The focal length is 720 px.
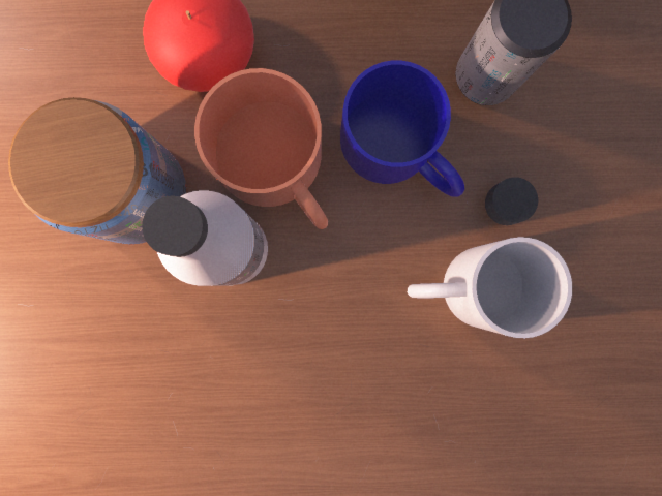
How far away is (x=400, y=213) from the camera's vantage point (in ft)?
1.94

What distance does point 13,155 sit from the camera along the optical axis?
1.460 feet

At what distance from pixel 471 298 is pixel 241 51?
25.0 centimetres

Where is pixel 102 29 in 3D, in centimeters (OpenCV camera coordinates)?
(-18.9, -18.1, 59.6)

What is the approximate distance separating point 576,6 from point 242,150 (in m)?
0.31

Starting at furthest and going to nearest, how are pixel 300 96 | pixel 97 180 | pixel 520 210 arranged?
pixel 520 210 > pixel 300 96 > pixel 97 180

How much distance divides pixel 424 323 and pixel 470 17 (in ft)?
0.85

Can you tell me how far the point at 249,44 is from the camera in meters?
0.55

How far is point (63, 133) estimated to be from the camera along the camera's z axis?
0.45m

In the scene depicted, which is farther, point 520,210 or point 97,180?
point 520,210

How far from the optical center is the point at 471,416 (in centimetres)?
58.3

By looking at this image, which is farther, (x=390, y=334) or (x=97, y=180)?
(x=390, y=334)

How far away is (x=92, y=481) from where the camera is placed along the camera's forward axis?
57.7 cm

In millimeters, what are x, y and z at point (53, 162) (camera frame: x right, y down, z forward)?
(-172, -53, 445)

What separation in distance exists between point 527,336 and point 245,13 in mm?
313

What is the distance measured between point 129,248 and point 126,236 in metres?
0.07

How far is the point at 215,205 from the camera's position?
1.400 feet

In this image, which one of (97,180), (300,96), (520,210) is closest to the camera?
(97,180)

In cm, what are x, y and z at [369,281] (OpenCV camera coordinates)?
(3.2, 2.8, 58.8)

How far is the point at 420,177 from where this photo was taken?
593mm

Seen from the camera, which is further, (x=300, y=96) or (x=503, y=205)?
(x=503, y=205)

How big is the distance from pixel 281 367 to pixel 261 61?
253 mm

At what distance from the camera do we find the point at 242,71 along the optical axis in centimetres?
50.9
